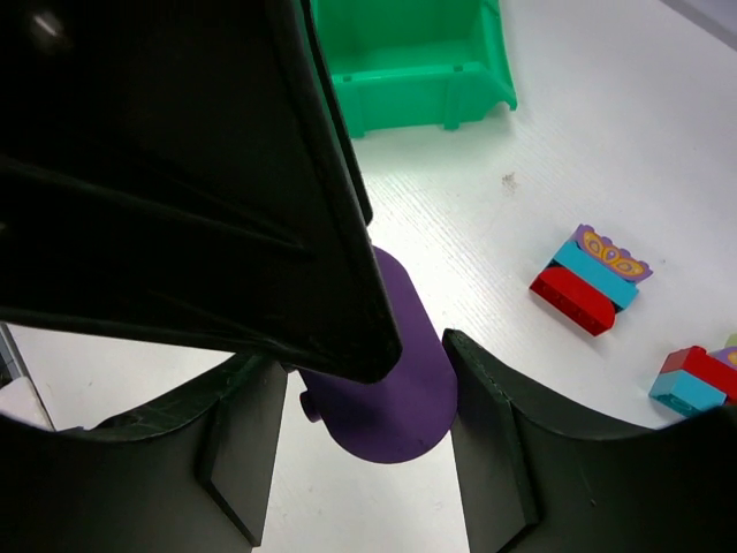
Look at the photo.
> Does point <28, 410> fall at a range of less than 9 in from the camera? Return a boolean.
False
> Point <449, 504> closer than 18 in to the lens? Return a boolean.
True
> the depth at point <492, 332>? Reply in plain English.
Depth: 14.3 in.
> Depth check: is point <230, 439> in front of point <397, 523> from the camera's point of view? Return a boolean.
True
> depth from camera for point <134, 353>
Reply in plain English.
Roughly 15.3 in.
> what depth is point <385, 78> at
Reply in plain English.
Depth: 14.1 in.
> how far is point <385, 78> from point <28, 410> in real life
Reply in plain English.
~16.0 in
